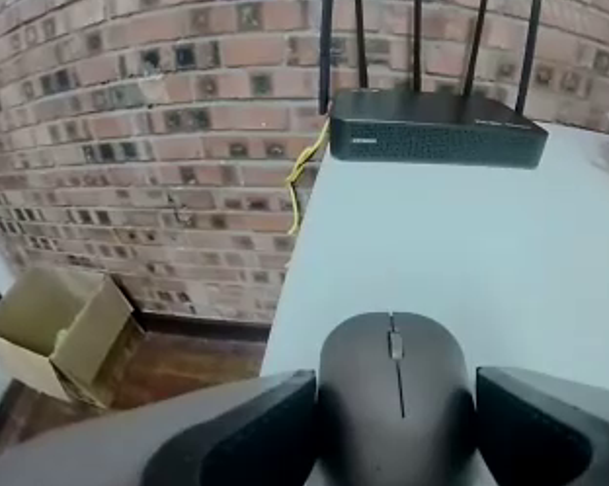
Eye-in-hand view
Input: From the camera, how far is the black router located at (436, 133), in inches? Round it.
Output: About 10 inches.
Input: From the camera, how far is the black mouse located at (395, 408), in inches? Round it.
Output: About 4 inches.
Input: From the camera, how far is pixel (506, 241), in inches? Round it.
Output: About 7 inches.
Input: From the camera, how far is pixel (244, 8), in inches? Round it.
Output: About 17 inches.
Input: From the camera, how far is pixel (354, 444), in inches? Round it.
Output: About 4 inches.
